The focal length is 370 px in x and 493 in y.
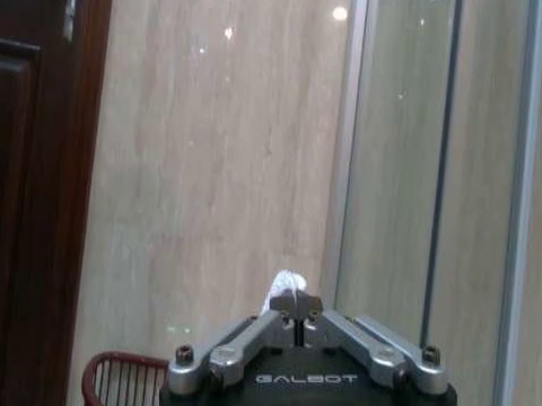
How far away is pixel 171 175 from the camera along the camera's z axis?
2.545ft

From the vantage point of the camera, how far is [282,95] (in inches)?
31.15

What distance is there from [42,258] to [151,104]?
395 millimetres

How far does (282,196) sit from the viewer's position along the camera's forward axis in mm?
796

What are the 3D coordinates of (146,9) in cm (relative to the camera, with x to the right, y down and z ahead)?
(-26.4, -30.8, 76.4)

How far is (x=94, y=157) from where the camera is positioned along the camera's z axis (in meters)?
0.758

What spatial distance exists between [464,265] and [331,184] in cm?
34.1

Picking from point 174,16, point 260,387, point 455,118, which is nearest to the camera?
point 260,387

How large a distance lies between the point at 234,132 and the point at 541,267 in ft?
2.413

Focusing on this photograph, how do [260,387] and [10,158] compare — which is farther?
[10,158]

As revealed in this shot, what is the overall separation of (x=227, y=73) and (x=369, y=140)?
0.330 m

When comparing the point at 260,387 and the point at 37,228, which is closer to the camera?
the point at 260,387

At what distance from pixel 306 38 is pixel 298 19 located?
0.036 meters

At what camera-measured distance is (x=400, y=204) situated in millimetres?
823

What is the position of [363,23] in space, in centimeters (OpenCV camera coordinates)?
(19.5, -28.6, 75.8)

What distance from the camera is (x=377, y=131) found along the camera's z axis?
811mm

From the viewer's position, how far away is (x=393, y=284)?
2.692 feet

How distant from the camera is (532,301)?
2.700 ft

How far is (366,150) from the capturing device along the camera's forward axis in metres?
0.795

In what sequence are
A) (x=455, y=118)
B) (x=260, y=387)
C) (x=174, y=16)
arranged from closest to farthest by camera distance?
(x=260, y=387)
(x=455, y=118)
(x=174, y=16)

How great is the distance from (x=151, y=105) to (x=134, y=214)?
17.7cm

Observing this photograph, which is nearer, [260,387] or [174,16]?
[260,387]

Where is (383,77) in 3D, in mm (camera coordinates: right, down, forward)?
(252, -212, 806)
